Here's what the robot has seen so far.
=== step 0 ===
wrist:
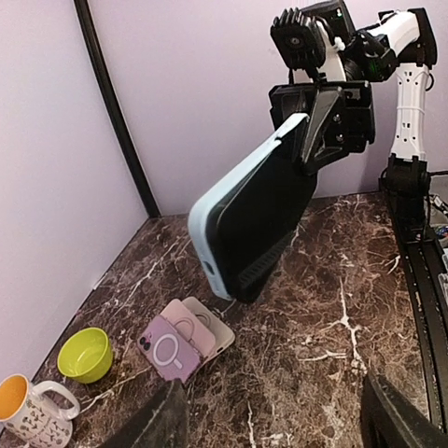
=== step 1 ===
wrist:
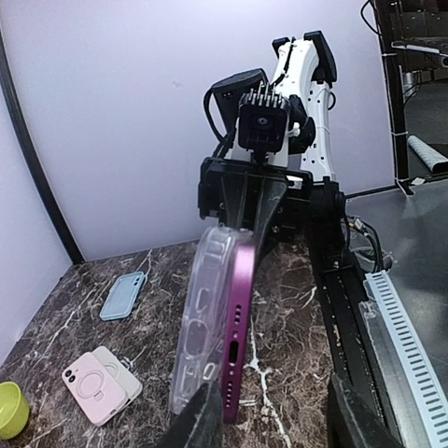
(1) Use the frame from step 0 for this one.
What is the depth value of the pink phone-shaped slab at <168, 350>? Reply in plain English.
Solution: 47.6 centimetres or so.
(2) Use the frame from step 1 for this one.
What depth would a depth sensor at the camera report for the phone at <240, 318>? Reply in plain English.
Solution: I'd say 9.8 centimetres.
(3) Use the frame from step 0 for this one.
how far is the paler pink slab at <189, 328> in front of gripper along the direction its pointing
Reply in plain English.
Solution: 32.9 centimetres forward.
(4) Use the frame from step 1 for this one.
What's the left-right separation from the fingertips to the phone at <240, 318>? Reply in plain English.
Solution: About 1.1 centimetres left.
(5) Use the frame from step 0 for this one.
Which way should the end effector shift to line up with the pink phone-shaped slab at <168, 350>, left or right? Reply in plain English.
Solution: Left, I think.
